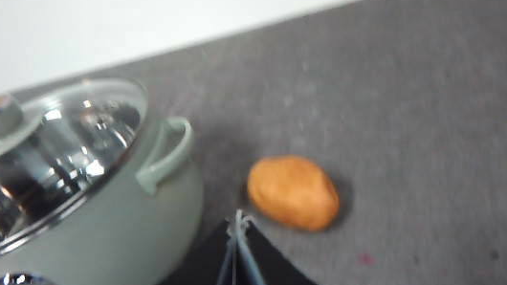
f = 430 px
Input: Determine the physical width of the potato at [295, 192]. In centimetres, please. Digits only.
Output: 8.6
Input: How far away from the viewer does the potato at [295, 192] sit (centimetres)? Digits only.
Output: 35.8
